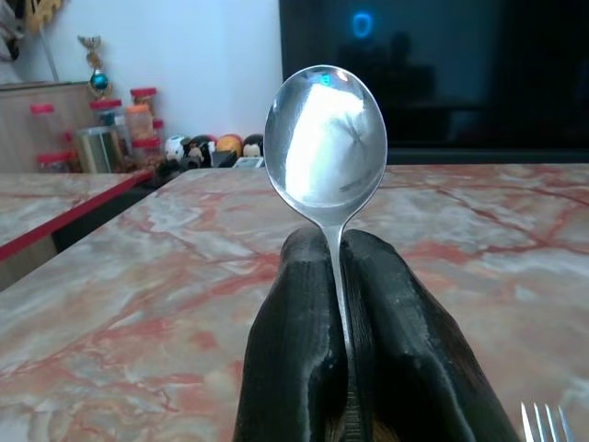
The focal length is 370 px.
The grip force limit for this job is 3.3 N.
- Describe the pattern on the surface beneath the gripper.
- It has a marbled pattern of reddish-pink veins and patches over a pale background.
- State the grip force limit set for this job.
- 3.3 N
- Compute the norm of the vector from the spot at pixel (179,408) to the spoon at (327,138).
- 208 mm.
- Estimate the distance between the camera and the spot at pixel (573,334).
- 276 mm.
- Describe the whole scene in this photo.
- A black two-fingered gripper holds a shiny metal spoon upright above a marble-patterned surface, with the tines of a fork showing at the lower right. Behind it are a large dark screen and a pale wall. On the left are containers with red lids, a small trophy-like ornament and a row of small round figures.
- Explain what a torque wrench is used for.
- A torque wrench is used to tighten a nut or bolt to a specific torque.
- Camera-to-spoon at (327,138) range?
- 118 mm.
